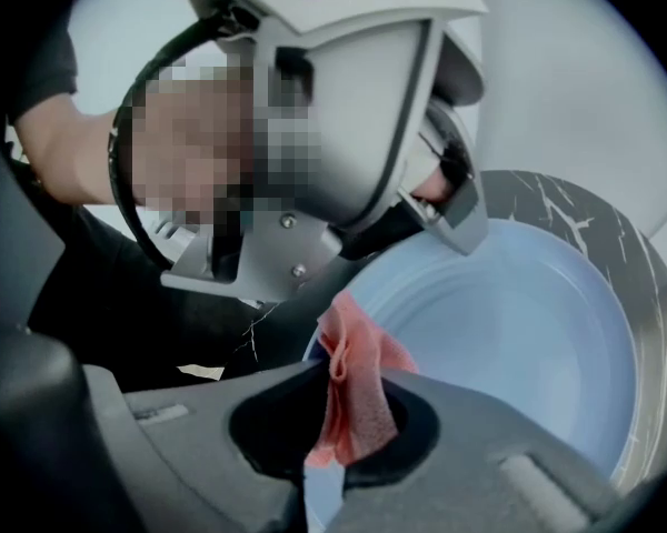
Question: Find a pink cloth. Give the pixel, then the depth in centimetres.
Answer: (359, 394), 5.4 cm

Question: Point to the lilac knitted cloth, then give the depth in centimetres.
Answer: The camera can't see the lilac knitted cloth from here.

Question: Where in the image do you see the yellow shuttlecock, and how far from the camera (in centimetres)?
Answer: I don't see a yellow shuttlecock.

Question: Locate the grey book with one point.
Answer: This image doesn't seem to have a grey book in it.

